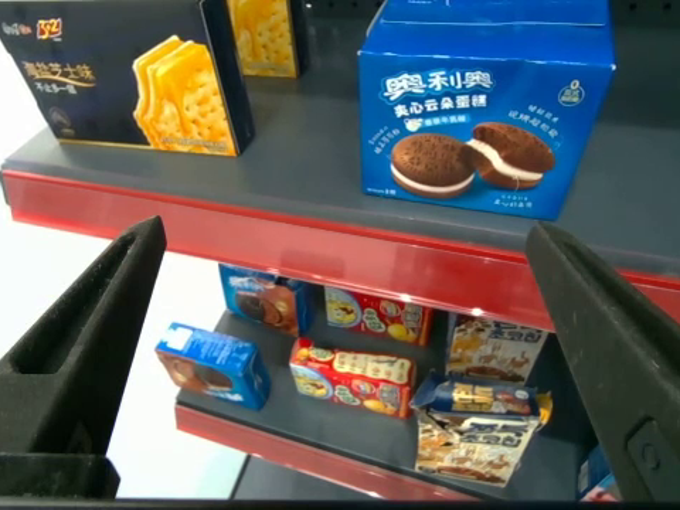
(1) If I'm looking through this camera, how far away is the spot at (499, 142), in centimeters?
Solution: 24.3 centimeters.
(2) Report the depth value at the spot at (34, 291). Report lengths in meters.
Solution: 1.551 meters.
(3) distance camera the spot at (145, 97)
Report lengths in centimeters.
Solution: 31.7 centimeters.
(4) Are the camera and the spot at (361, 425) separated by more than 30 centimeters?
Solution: Yes.
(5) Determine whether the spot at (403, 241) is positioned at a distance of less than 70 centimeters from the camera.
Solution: Yes.
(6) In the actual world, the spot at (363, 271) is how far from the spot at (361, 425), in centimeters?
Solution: 38.3 centimeters.
